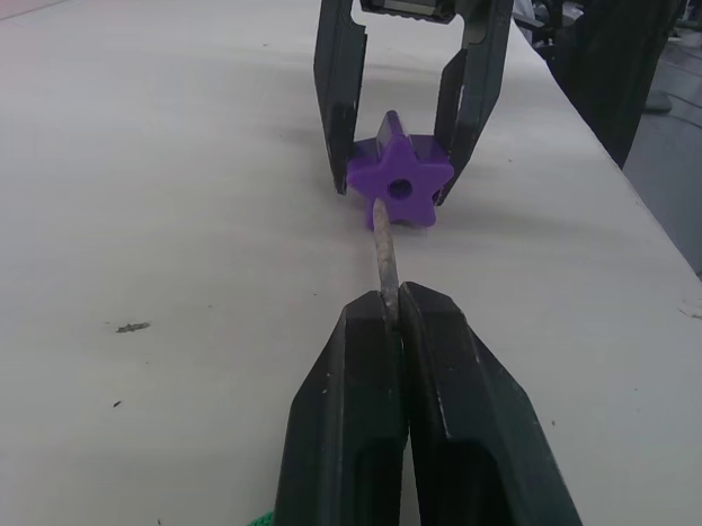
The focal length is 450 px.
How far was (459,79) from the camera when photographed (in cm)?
13.8

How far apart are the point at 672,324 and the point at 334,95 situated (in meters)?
0.120

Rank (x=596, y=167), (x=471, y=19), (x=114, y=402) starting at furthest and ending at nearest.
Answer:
(x=596, y=167), (x=471, y=19), (x=114, y=402)

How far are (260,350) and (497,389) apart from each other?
0.199ft

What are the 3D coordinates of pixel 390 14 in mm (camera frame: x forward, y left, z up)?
(149, -13, 85)

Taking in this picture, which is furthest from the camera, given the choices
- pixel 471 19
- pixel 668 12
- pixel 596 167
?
pixel 668 12

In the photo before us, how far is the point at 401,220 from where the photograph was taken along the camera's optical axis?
15.1 cm

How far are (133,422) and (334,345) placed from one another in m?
0.052

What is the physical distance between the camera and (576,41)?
3.205 feet

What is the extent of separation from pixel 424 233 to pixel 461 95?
4.4 cm

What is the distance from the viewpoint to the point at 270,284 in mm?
126

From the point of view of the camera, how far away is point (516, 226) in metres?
0.155

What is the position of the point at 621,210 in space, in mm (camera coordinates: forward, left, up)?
(172, -106, 21)

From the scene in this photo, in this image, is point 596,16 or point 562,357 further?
point 596,16

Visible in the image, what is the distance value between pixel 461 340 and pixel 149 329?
0.265 ft

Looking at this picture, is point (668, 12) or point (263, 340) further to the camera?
point (668, 12)

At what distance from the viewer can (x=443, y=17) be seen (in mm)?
148

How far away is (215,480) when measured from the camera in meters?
0.085

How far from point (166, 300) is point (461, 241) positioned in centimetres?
9.1

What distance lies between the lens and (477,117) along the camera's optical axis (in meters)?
0.135

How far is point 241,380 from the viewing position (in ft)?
0.335

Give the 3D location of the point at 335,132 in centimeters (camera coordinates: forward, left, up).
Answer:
(13.6, 0.5, 4.0)
